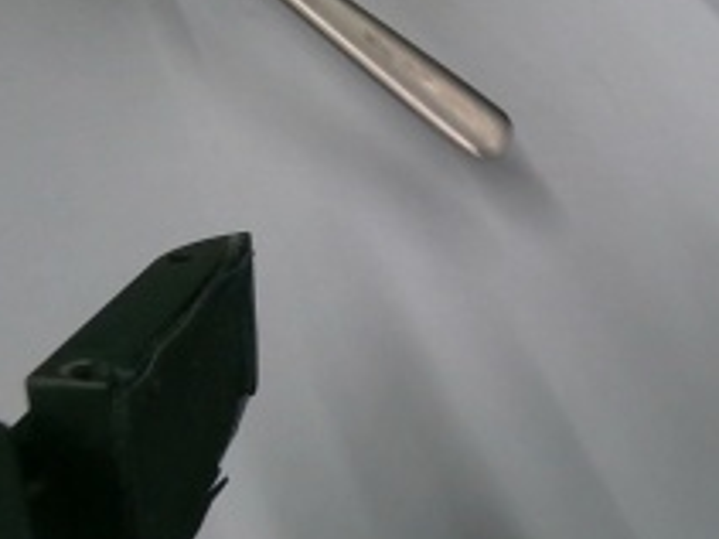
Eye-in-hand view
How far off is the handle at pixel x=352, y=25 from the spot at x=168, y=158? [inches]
2.1in
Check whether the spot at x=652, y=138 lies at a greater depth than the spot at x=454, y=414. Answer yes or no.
Yes
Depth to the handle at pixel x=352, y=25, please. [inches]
6.4in
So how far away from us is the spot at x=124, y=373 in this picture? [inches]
2.6in
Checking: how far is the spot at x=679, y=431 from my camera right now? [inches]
5.4in
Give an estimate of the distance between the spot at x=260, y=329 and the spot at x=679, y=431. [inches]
3.4in
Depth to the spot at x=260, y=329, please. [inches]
6.2in
